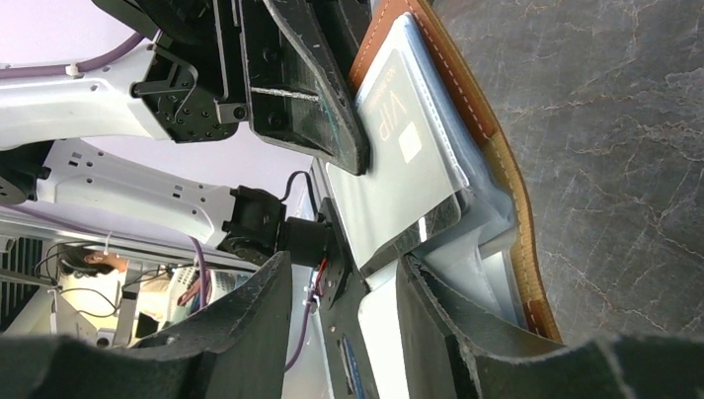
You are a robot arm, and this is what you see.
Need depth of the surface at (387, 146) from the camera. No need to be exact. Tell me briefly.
Maybe 142 millimetres.

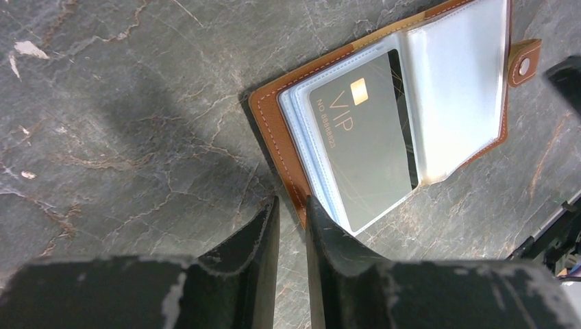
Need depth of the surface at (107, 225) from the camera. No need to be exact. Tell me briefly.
Maybe 120 millimetres.

